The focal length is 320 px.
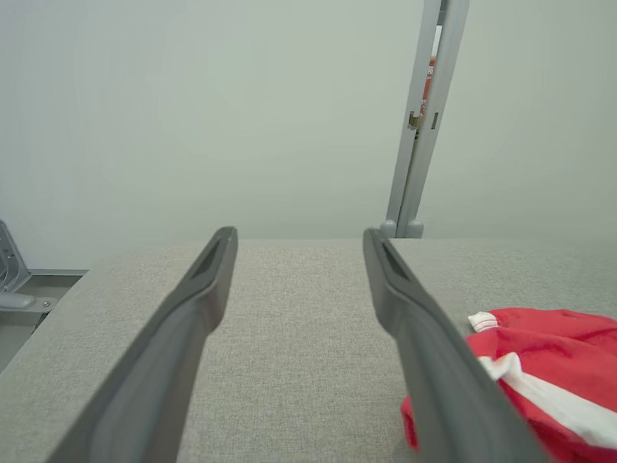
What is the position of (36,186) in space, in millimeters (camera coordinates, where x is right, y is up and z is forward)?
(-639, 106, 685)

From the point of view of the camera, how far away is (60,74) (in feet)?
1.868

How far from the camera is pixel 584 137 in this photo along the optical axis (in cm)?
70.9

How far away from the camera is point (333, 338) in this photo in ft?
1.027

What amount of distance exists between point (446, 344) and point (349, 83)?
0.642m

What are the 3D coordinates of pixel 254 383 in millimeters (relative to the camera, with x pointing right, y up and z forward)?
(-46, -130, 270)

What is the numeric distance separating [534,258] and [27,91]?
957 millimetres

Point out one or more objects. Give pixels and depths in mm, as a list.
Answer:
- garment (585, 361): 224 mm

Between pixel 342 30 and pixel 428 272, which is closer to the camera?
pixel 428 272

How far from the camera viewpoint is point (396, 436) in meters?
0.241

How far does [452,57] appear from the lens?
0.612m

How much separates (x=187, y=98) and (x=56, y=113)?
0.286 m

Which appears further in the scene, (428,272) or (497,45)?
(497,45)

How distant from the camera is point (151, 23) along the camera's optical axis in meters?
0.540

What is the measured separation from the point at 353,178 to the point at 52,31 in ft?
2.191

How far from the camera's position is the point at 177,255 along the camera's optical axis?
0.431 metres

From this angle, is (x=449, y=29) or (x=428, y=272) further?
(x=449, y=29)

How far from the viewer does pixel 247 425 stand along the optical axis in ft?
0.795
